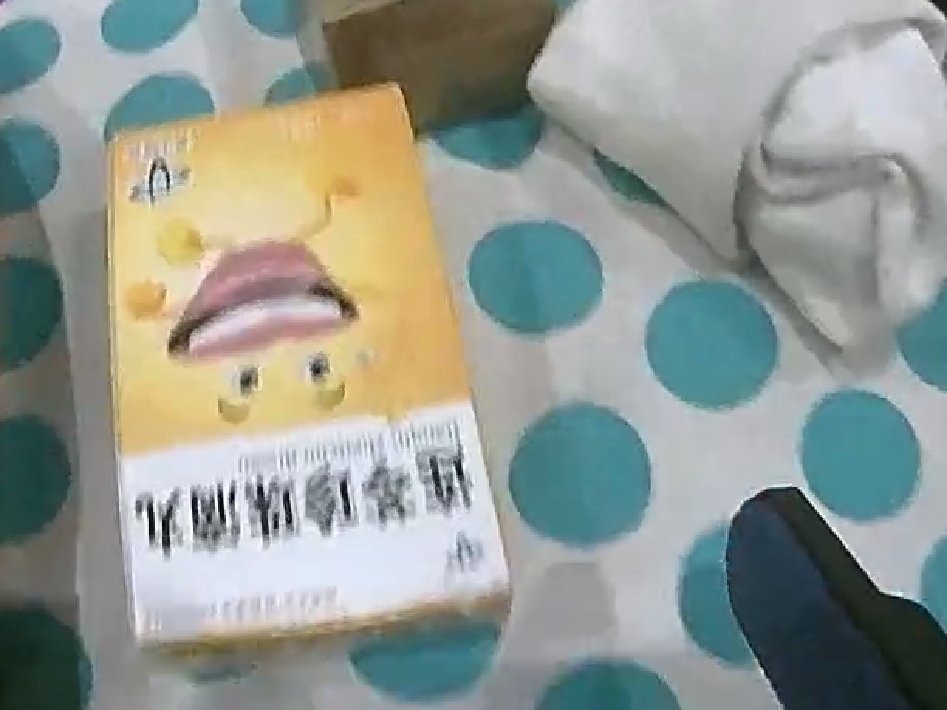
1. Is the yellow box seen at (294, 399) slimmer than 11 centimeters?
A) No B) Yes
B) Yes
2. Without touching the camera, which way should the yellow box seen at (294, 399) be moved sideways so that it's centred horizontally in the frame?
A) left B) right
B) right
